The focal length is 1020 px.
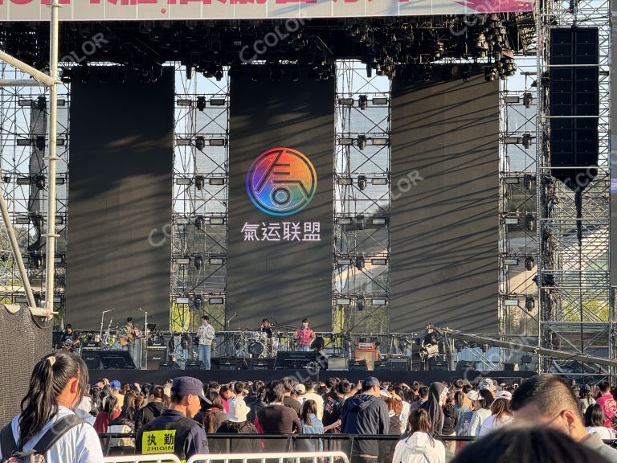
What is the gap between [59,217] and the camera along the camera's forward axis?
29.4 meters

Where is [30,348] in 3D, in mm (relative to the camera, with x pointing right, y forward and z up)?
(-2042, 7449, -858)

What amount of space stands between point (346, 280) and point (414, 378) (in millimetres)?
6169

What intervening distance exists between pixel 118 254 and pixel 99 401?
14.0 meters

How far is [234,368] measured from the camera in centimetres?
2455

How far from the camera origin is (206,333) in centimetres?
2506

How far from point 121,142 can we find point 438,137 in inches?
350

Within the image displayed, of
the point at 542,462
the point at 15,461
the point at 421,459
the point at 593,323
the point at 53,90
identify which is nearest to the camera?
the point at 542,462

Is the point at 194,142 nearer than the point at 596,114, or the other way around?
the point at 596,114

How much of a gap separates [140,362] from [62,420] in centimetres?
2168

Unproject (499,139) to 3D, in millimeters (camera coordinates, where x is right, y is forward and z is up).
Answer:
(5177, 27547, 2496)

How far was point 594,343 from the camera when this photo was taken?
26.0 meters

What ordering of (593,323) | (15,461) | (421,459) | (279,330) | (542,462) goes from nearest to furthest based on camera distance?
(542,462), (15,461), (421,459), (593,323), (279,330)

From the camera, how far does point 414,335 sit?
26766mm

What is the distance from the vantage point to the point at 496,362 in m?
25.6

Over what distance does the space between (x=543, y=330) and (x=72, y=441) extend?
21248 mm

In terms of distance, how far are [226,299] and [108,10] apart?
27.9ft

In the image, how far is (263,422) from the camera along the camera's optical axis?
906cm

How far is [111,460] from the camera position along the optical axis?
558 cm

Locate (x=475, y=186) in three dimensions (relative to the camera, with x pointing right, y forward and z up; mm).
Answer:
(4484, 27312, 1199)

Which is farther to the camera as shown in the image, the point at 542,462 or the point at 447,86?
the point at 447,86

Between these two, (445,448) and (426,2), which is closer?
(445,448)

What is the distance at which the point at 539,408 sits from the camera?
3.07m
